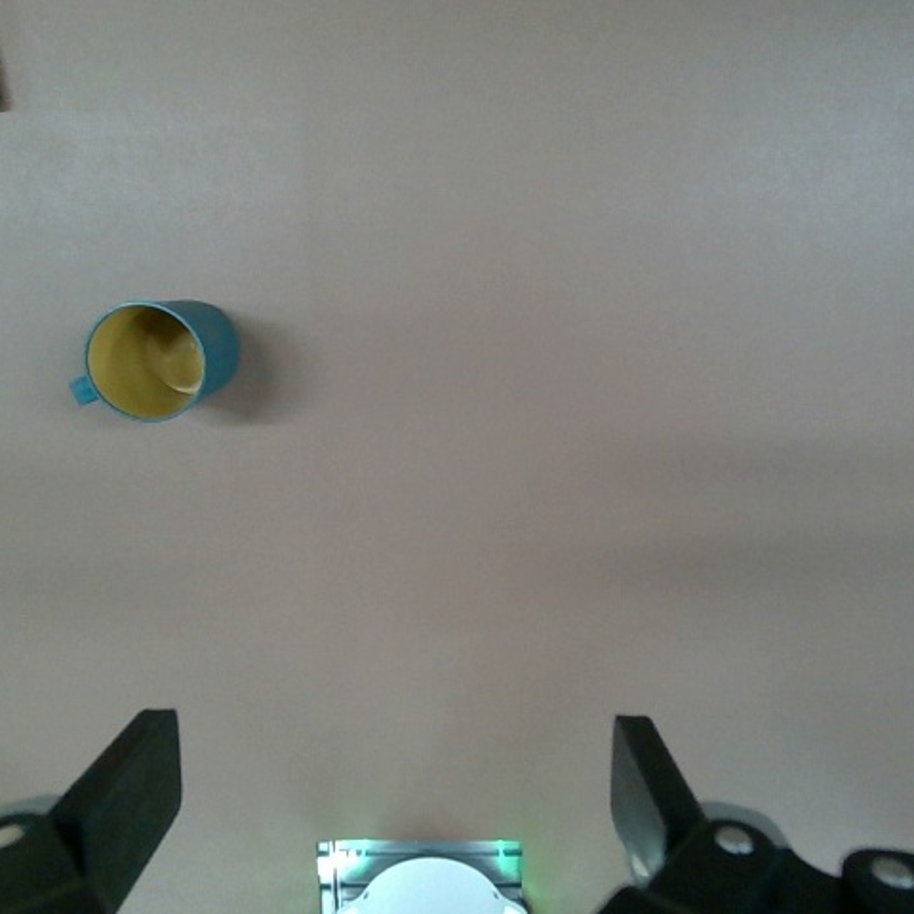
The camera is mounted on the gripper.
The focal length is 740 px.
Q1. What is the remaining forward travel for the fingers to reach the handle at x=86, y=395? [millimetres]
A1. 369 millimetres in the pointing direction.

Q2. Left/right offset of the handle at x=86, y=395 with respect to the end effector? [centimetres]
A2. Estimate: 24.5 centimetres left.

